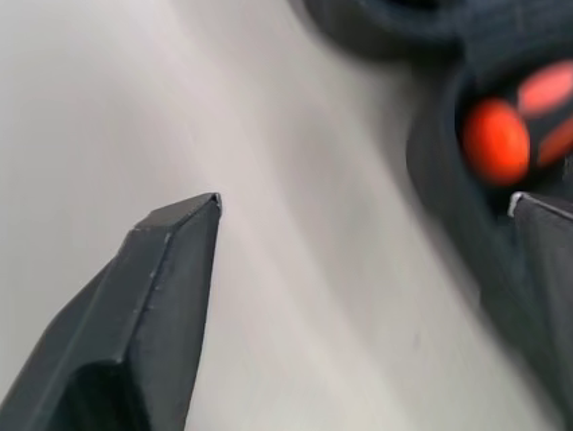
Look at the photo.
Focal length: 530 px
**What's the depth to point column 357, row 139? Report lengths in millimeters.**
164

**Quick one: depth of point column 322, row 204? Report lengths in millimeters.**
155

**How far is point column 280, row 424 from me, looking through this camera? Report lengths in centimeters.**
13.6

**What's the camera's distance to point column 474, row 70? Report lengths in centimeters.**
15.1

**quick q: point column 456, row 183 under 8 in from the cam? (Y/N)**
Y

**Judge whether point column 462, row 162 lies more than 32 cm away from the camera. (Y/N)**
N

